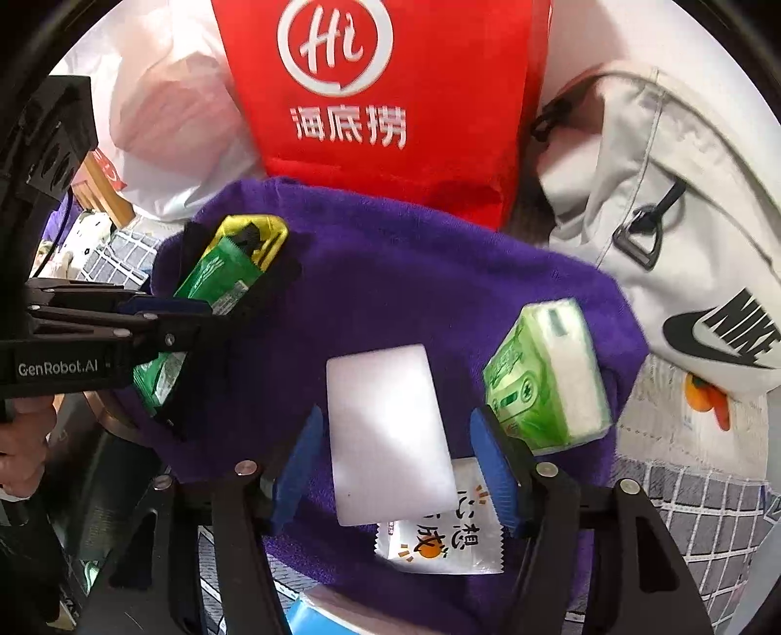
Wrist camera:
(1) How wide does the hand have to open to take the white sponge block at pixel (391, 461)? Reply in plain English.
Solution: A grasp on the white sponge block at pixel (391, 461) requires a jaw opening of about 0.048 m.
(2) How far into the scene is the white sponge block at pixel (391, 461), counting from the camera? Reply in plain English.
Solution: Measured from the camera, the white sponge block at pixel (391, 461) is 0.114 m away.
